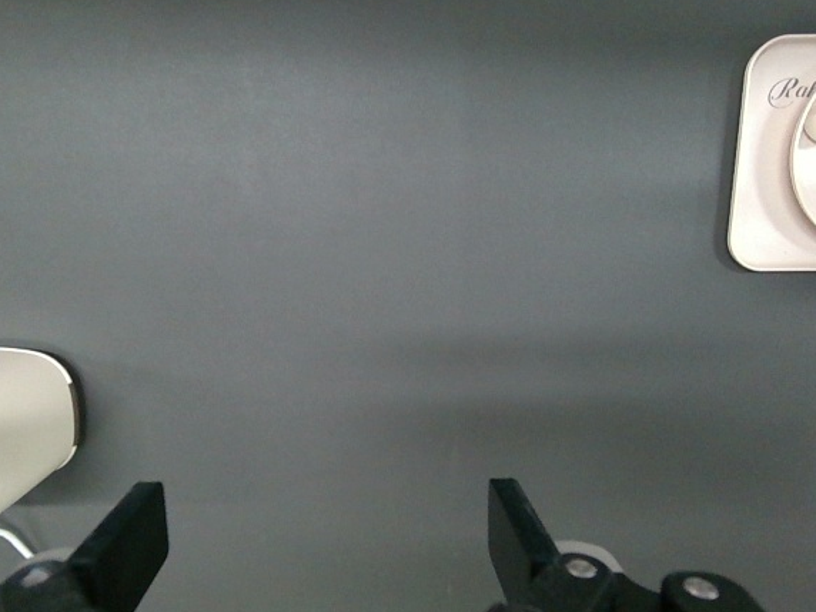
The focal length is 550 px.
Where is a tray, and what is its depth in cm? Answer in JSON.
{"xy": [759, 173], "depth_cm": 54.3}
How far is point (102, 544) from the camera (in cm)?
11.8
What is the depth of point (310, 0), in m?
0.527
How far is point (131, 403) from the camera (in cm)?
59.6
